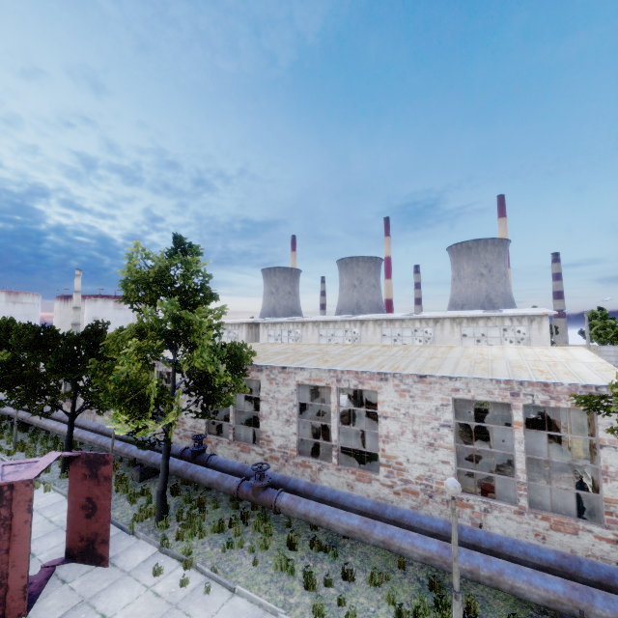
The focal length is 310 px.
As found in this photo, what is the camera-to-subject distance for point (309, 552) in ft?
30.0

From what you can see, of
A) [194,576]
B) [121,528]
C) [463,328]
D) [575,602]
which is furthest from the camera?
[463,328]

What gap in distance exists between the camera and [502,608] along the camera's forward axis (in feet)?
23.8

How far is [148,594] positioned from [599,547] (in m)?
12.0

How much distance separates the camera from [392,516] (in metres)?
9.02

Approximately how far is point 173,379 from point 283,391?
16.0 feet

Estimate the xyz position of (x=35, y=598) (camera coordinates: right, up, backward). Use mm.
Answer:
(-6638, -7012, -7492)

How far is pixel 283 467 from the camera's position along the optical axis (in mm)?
13734

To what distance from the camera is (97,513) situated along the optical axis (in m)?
8.66

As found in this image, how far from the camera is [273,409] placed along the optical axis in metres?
14.2

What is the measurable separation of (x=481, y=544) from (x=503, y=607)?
1228 millimetres

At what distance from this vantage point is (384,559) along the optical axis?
8.86 meters

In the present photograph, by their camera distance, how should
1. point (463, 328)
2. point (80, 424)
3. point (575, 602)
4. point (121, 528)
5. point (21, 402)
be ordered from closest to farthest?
point (575, 602), point (121, 528), point (21, 402), point (80, 424), point (463, 328)

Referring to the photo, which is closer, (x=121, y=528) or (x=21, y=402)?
(x=121, y=528)

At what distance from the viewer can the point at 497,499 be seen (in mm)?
10367

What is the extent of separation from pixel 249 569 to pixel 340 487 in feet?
15.6

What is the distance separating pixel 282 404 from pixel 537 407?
22848 millimetres

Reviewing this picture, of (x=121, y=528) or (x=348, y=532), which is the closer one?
(x=348, y=532)

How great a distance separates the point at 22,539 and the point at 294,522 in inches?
287

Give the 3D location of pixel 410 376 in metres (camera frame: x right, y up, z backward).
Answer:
(3.70, -2.43, -11.21)

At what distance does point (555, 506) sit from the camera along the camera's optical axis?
11305 mm

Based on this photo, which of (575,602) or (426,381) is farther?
(426,381)

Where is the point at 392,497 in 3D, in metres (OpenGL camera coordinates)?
(3.05, -6.89, -11.27)
